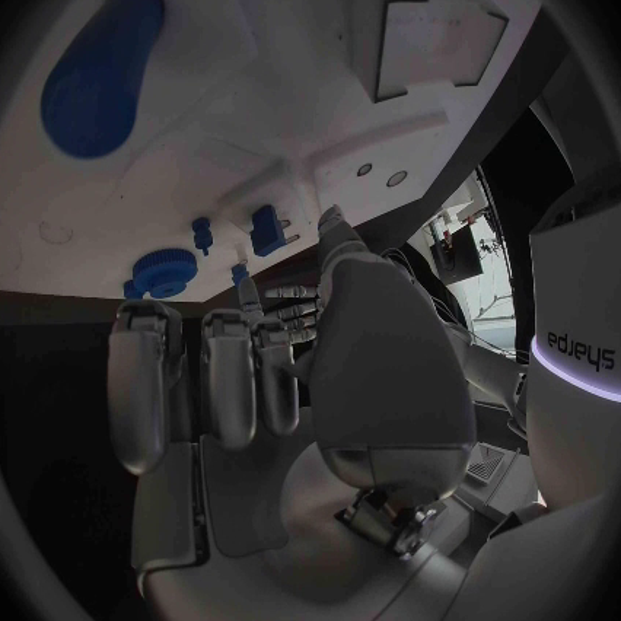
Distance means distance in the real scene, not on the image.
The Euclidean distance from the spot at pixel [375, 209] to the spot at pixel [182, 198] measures 212mm.
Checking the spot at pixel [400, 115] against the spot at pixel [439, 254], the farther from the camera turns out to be the spot at pixel [439, 254].
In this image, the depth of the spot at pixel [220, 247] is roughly 173mm.
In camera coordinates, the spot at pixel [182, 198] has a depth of 96mm.
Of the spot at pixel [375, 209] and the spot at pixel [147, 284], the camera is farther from the spot at pixel [375, 209].
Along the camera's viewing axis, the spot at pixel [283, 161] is 105mm out.
